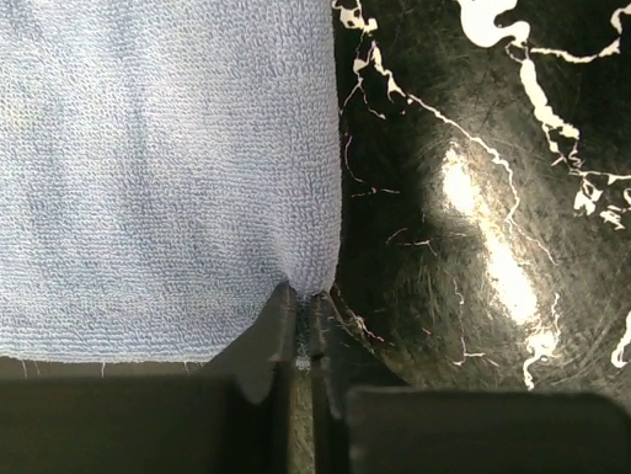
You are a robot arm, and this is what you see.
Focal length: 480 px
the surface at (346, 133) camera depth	14.3 cm
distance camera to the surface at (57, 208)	14.1 cm
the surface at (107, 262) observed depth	14.2 cm
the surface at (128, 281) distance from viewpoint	14.3 cm
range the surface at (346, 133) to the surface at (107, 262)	8.1 cm
